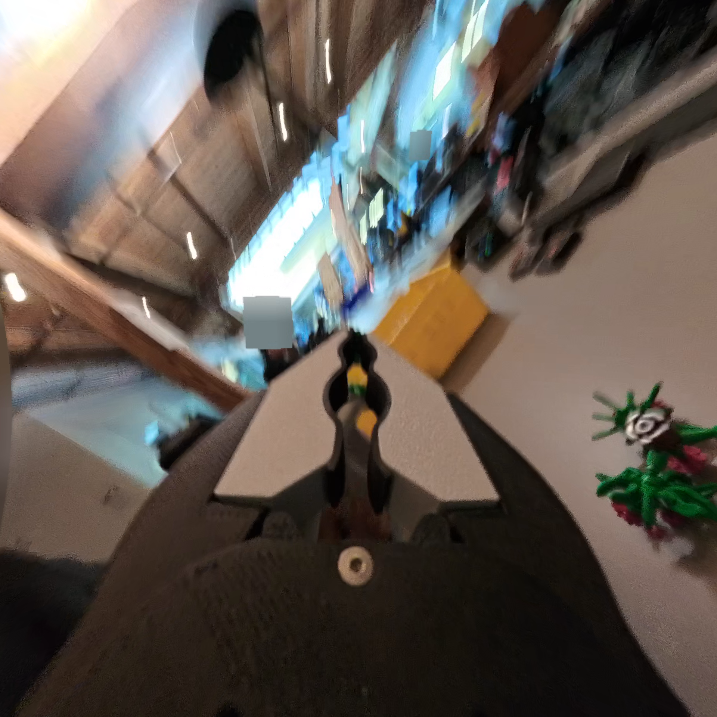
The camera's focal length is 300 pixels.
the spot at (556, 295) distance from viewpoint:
13.5 inches
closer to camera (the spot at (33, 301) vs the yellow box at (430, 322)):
The yellow box at (430, 322)
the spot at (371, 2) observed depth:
179.9 inches
